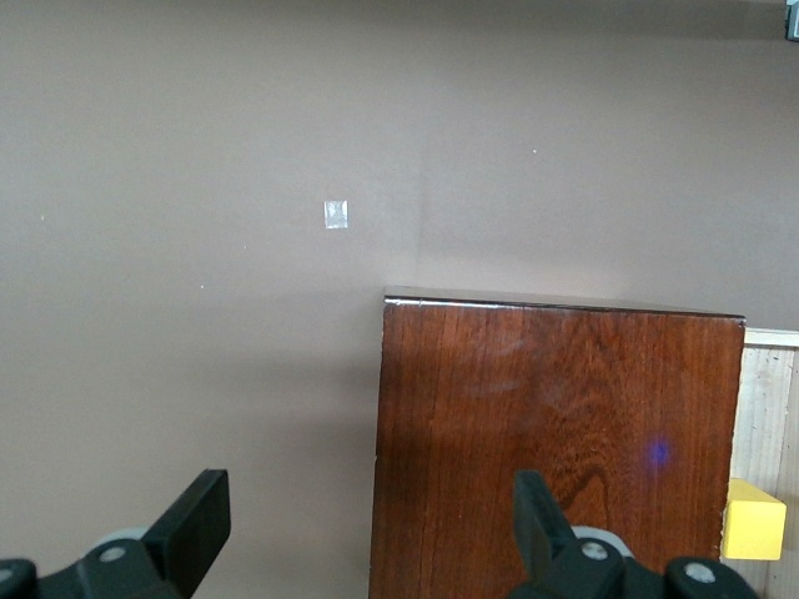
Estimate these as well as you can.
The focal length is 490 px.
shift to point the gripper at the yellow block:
12 inches right, 5 inches down
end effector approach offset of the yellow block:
9 inches
